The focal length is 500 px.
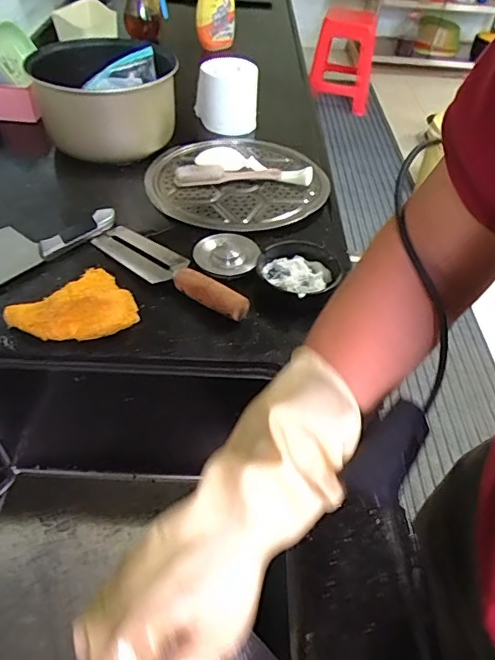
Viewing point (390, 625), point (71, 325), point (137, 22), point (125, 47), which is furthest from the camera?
point (137, 22)

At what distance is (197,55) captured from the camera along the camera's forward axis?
4.050 ft

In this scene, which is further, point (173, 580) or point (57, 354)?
point (57, 354)

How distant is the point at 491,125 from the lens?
0.783ft

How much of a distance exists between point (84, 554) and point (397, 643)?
39.0cm

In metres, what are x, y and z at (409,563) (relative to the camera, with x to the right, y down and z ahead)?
(0.127, 0.183, 0.391)

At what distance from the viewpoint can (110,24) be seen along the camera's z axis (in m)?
1.28

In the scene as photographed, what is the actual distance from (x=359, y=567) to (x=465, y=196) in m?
0.29

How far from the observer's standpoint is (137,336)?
551mm

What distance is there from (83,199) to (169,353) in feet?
1.12

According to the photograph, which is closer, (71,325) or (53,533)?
(71,325)

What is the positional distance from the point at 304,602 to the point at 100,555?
0.32m

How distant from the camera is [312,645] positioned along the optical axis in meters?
0.35

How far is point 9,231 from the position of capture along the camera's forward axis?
0.65 m

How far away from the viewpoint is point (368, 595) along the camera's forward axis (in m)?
0.38

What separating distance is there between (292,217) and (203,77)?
36.4 cm

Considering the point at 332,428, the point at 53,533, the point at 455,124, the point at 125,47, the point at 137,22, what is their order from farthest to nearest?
the point at 137,22 → the point at 125,47 → the point at 53,533 → the point at 332,428 → the point at 455,124

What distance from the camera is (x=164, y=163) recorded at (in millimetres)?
815

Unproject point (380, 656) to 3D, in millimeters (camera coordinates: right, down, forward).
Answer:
(93, 228, 348)

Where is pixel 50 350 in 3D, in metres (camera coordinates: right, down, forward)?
(-0.209, 0.022, 0.529)

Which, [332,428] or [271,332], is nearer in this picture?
[332,428]

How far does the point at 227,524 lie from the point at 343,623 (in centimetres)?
14.8

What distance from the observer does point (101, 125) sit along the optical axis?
30.63 inches
